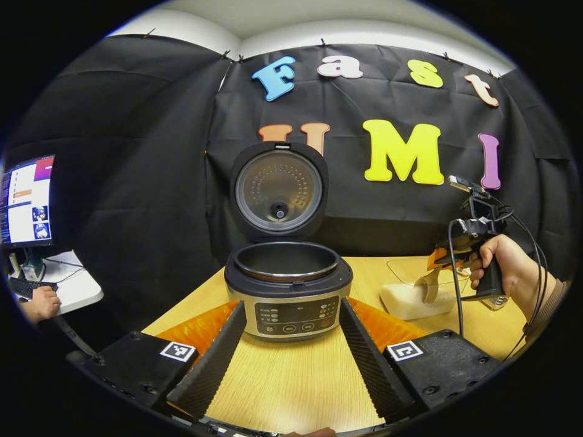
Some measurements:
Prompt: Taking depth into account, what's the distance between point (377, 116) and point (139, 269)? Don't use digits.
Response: one hundred eighteen centimetres

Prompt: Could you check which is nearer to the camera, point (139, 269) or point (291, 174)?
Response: point (291, 174)

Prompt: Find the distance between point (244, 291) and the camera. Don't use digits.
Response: twenty-three centimetres

